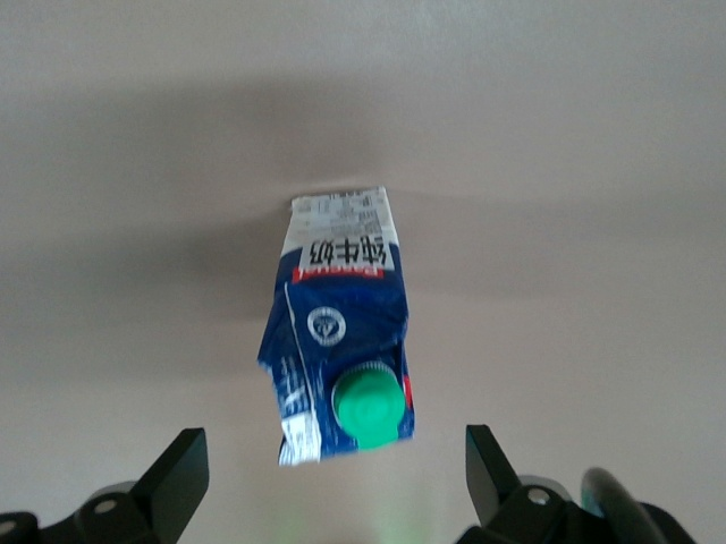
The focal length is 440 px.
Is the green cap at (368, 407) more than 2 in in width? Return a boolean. false
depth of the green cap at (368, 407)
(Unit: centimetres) 18.5
